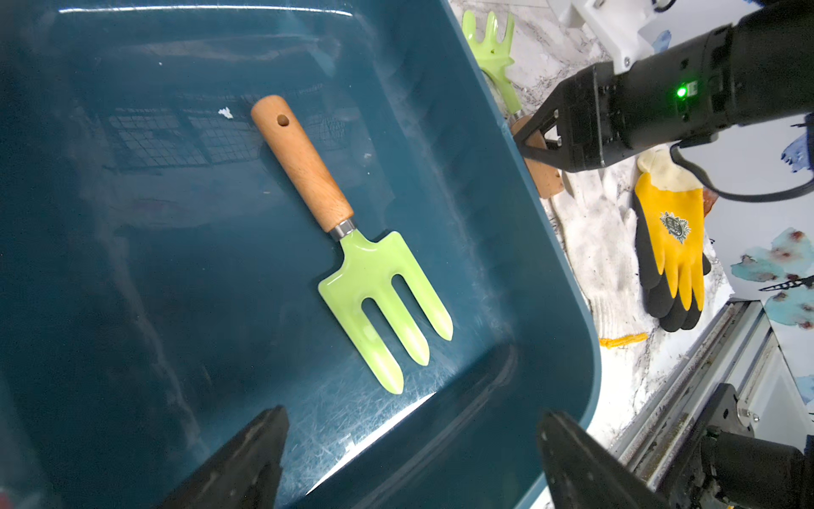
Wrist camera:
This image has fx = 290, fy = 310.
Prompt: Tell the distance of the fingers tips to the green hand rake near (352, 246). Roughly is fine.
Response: Around 5 inches.

